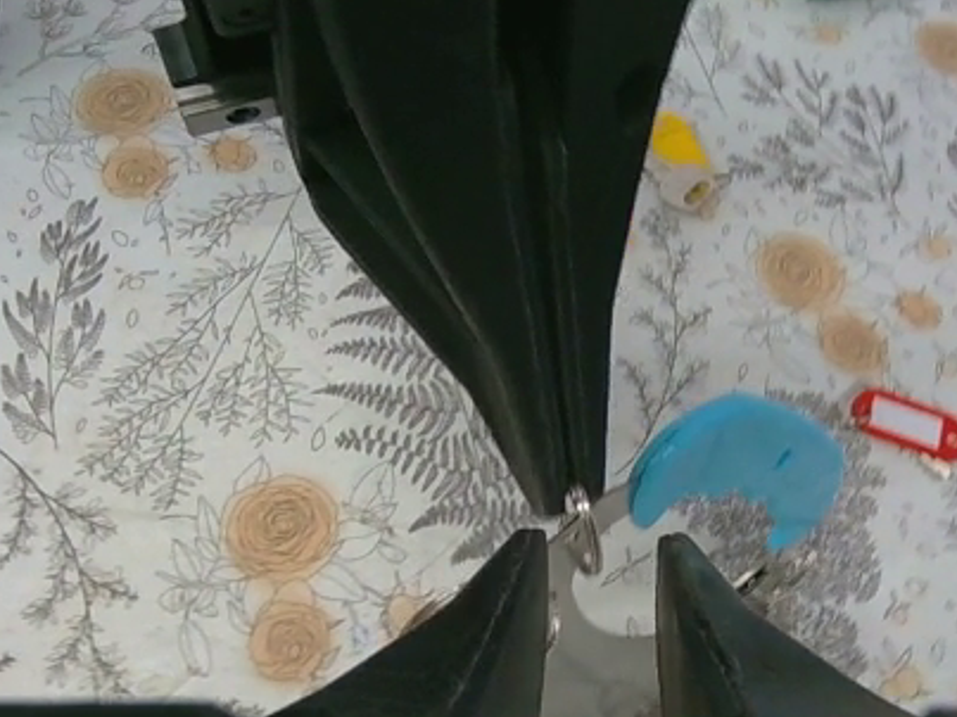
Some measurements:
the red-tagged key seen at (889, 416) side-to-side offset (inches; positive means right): 4.5
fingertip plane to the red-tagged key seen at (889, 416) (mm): 166
